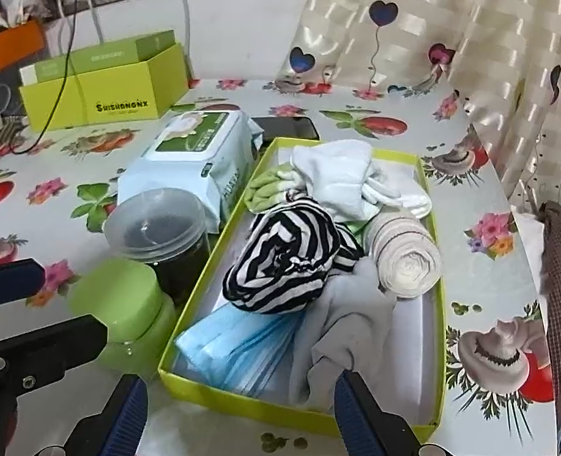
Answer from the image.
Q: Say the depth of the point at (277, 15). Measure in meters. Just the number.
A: 0.584
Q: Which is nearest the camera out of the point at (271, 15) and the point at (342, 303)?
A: point at (342, 303)
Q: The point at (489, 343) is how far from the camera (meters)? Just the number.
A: 0.229
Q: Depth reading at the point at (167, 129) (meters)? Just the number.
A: 0.345
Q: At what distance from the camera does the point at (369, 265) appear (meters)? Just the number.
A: 0.228
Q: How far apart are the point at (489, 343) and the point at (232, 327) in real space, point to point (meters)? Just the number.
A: 0.180
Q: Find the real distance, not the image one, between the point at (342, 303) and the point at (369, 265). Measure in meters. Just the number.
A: 0.043
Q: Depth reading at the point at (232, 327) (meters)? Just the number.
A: 0.201
